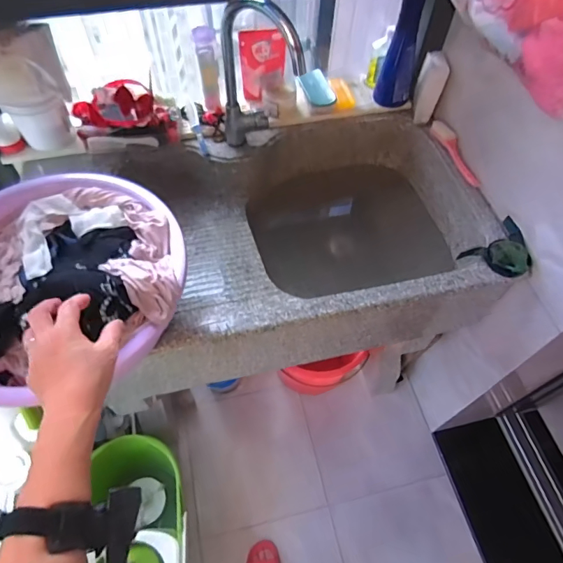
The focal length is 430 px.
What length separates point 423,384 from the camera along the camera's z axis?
151.5cm

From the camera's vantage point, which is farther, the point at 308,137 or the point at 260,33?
the point at 308,137

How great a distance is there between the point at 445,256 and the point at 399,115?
0.391m

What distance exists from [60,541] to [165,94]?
3.176 feet

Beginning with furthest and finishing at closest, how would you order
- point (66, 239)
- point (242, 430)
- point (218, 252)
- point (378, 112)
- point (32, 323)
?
point (242, 430) → point (378, 112) → point (218, 252) → point (66, 239) → point (32, 323)

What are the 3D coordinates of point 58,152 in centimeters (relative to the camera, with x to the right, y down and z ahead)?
(-51.5, -29.7, 99.7)

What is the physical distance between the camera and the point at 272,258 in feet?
3.529

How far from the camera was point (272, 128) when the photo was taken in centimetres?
107.2

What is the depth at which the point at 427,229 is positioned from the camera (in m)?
1.130

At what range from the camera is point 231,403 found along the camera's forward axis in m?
1.478

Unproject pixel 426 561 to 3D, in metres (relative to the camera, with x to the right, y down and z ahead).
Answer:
(0.427, 0.826, 1.271)

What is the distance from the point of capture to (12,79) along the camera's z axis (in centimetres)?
87.0

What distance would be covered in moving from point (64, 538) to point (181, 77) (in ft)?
3.171

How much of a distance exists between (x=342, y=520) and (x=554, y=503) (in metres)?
0.674

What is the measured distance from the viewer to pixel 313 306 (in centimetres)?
80.3

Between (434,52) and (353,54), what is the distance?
0.374 m

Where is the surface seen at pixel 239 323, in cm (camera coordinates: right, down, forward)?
(-7.6, 7.6, 78.0)

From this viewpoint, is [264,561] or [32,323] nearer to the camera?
[32,323]

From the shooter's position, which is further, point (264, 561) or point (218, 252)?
point (264, 561)

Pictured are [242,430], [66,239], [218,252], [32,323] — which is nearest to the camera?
[32,323]

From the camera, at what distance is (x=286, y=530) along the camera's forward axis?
4.277 ft

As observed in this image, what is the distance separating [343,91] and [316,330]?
64.5 cm

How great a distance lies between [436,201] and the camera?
1.083 m
